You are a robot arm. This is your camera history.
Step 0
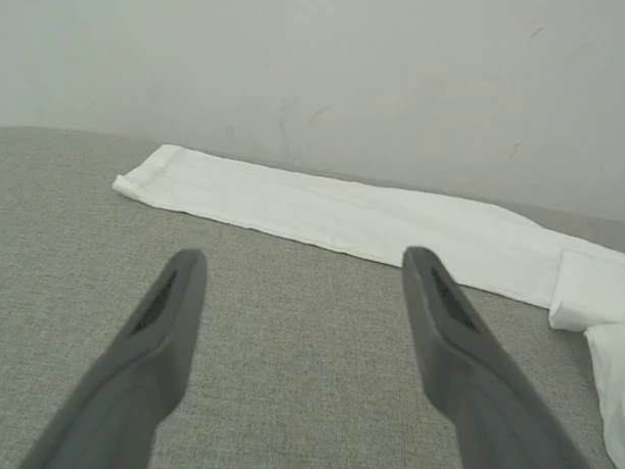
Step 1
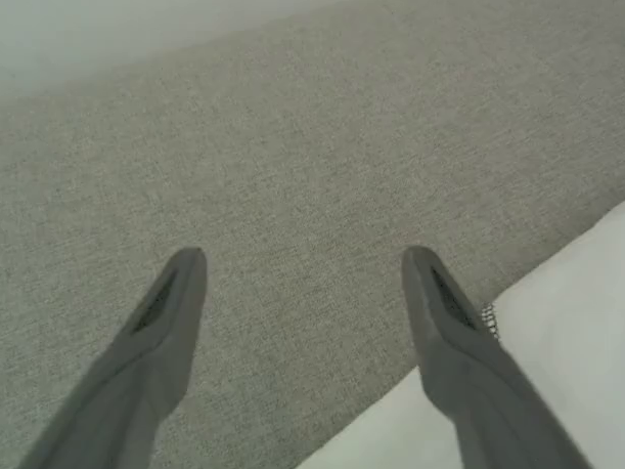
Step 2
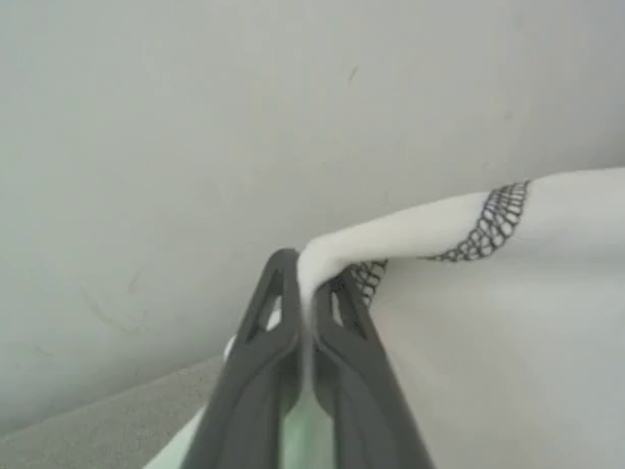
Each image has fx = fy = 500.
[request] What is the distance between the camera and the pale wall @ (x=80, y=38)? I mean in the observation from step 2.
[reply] 11.5 inches
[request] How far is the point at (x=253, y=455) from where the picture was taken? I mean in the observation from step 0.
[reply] 8.1 inches
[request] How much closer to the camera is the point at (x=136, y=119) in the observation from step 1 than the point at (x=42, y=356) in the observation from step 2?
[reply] 7.6 inches
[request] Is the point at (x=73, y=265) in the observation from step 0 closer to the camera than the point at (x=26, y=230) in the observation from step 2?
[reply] yes
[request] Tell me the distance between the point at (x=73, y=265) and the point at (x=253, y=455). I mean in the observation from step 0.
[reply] 6.1 inches
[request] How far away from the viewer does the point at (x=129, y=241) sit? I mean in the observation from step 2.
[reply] 15.7 inches
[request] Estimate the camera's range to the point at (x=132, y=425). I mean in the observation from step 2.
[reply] 11.6 inches
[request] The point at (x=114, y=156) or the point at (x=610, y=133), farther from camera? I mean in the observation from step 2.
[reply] the point at (x=610, y=133)
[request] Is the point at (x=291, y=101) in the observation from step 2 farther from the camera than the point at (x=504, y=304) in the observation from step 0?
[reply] yes
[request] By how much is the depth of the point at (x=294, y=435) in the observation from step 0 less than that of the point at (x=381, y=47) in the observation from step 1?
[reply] 2.9 inches
